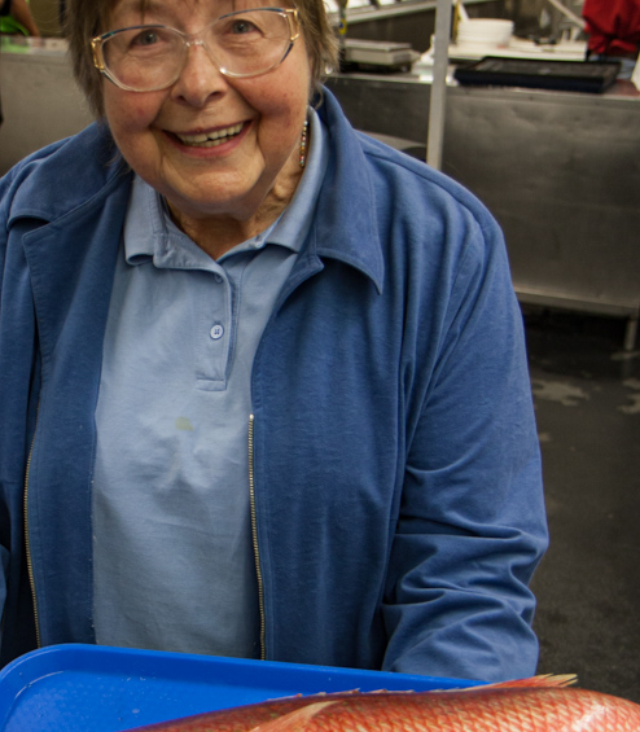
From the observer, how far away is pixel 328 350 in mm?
1267

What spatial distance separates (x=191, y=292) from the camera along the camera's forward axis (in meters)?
1.32

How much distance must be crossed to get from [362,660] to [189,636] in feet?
0.73

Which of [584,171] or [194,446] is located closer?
[194,446]

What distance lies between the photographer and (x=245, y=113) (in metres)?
1.23

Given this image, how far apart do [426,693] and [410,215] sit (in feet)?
1.81

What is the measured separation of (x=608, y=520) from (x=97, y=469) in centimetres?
316

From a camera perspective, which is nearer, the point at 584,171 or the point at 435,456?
the point at 435,456

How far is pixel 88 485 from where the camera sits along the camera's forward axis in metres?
1.30

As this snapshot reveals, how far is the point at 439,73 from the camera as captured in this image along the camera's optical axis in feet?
15.2

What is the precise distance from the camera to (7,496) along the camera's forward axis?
1347 mm

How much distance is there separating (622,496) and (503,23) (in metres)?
4.66

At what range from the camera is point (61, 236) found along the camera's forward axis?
4.35 ft

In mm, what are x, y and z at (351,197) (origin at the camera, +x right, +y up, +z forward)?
(37, 201, 1295)

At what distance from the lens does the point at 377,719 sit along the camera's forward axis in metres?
1.06

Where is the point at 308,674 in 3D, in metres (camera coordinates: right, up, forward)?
(-0.01, -0.34, 1.20)

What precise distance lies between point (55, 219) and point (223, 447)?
1.17 ft

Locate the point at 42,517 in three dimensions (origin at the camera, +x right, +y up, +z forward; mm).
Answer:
(-346, -189, 1318)

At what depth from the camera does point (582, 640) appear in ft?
11.1

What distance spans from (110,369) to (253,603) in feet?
1.13

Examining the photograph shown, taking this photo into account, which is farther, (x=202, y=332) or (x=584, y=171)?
(x=584, y=171)
